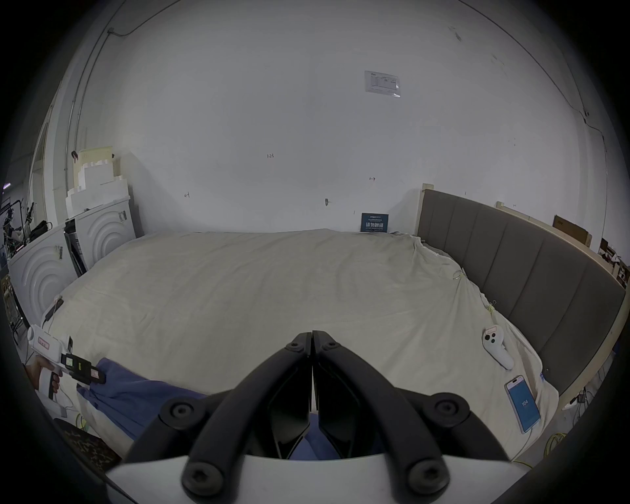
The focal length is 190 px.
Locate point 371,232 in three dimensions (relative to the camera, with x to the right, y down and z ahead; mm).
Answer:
(362, -130, 1168)

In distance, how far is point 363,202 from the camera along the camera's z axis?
109.6 cm

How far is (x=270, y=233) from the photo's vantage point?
1097 millimetres

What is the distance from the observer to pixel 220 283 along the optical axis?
0.58 meters

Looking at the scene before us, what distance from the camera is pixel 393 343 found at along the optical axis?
374 millimetres

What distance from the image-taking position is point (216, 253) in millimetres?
789

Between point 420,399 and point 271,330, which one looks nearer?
point 420,399

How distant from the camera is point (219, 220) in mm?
1160

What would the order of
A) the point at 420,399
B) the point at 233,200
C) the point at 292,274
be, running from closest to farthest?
1. the point at 420,399
2. the point at 292,274
3. the point at 233,200

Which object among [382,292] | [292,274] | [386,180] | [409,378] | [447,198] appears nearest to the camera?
[409,378]

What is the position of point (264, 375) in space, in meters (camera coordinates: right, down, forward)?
(-0.020, 0.049, 0.062)

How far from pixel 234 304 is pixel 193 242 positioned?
66.0cm

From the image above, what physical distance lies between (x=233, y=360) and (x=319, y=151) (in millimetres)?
1063

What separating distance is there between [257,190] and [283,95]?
618 mm

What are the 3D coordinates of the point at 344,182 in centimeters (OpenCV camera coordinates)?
(17.3, -41.7, 105.4)

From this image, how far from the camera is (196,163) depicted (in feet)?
3.28

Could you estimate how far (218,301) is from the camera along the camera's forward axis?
1.632 ft

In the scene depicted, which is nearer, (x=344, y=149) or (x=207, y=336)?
(x=207, y=336)

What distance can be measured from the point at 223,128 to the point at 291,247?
0.89m

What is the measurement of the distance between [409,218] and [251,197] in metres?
1.03

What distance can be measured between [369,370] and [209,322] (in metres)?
0.48

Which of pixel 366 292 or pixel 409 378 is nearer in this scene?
pixel 409 378

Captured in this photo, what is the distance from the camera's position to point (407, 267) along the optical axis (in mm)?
677
